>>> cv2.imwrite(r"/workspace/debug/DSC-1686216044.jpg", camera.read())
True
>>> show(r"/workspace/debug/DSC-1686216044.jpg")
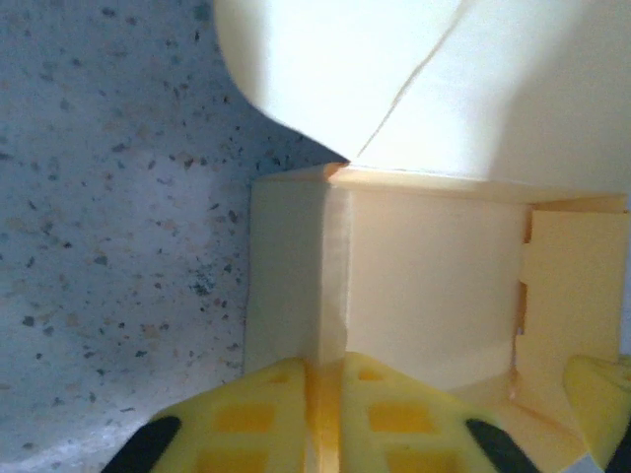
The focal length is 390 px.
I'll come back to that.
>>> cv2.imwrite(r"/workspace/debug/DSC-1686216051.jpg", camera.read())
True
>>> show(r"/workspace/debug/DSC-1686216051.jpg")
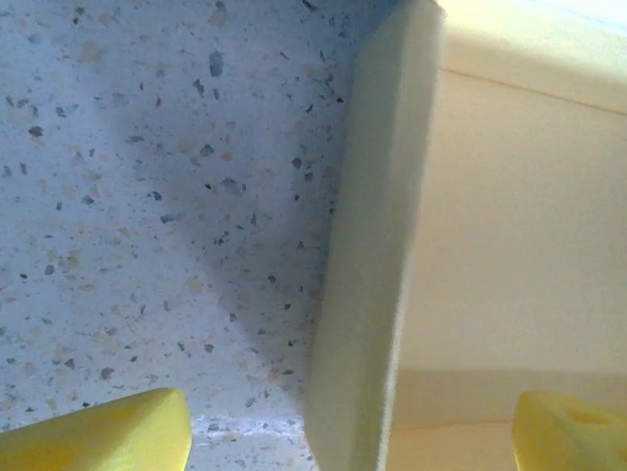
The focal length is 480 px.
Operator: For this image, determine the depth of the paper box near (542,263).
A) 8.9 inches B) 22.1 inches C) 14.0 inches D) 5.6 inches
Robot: D
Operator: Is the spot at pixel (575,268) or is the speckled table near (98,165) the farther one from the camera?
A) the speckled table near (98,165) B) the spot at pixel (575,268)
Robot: B
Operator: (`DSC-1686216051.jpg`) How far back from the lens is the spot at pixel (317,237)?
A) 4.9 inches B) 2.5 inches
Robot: A
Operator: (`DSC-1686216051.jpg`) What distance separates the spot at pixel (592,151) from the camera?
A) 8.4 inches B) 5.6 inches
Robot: B
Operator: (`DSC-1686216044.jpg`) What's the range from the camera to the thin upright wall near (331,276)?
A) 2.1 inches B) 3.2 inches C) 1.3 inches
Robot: B
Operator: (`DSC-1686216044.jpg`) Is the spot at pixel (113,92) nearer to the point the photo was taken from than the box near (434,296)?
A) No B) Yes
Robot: B
